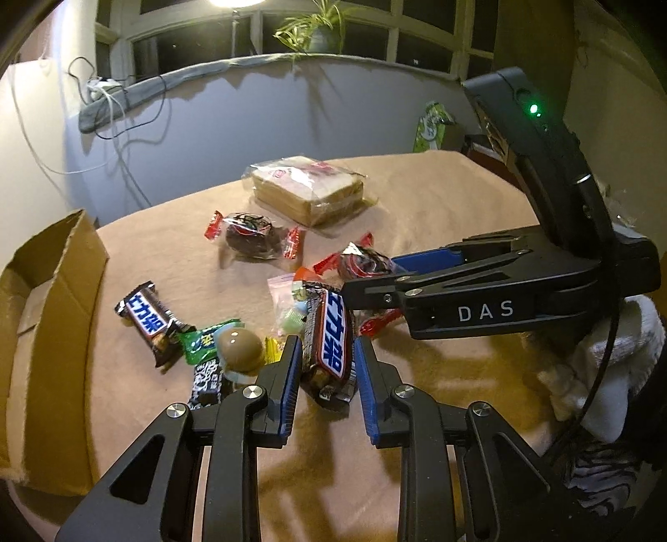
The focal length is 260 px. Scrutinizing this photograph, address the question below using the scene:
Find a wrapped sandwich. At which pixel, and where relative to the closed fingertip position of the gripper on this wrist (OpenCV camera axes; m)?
(308,187), offset (-0.019, -0.121, 0.108)

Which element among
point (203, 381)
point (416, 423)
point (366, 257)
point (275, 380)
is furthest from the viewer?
point (366, 257)

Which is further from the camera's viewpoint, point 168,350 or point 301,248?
point 301,248

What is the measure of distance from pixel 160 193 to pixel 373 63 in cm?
75.4

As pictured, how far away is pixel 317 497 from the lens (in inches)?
3.71

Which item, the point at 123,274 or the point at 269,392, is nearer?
the point at 269,392

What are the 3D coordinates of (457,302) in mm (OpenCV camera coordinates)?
(46, 9, 83)

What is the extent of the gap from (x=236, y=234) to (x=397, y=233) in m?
0.150

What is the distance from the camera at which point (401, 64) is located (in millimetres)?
617

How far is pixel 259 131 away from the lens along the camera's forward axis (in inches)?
24.36

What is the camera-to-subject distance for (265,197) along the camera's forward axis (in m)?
0.264

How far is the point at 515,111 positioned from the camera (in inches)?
2.43

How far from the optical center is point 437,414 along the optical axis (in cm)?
6.3

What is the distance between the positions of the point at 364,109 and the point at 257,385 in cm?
86.2

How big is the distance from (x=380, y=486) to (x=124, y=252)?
306 millimetres

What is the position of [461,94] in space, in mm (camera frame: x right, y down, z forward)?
(561, -774, 773)

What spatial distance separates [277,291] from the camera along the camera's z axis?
18.4 centimetres

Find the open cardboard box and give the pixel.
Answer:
(58, 267)

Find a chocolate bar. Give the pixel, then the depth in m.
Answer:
(329, 338), 0.127 m

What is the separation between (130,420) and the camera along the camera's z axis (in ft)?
0.351

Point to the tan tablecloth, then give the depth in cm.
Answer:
(438, 200), 29.6 cm

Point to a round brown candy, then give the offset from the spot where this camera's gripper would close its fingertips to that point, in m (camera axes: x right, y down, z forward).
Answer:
[241, 348], offset (-0.049, 0.006, 0.006)
